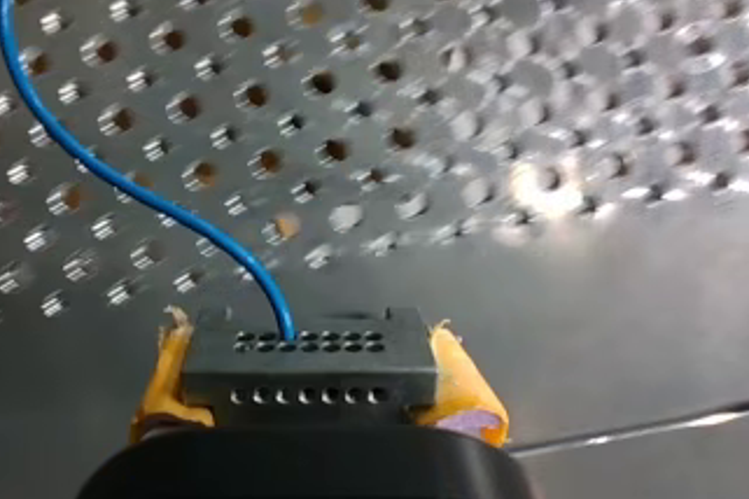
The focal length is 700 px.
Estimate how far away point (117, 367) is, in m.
0.210
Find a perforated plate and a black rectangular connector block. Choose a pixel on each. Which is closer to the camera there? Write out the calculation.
Perforated plate: pixel (477, 134), depth ≈ 20.5 cm
Black rectangular connector block: pixel (351, 374), depth ≈ 10.9 cm
Depths: 10.9 < 20.5
Answer: black rectangular connector block
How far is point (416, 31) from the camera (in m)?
0.202
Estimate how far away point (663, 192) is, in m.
0.207
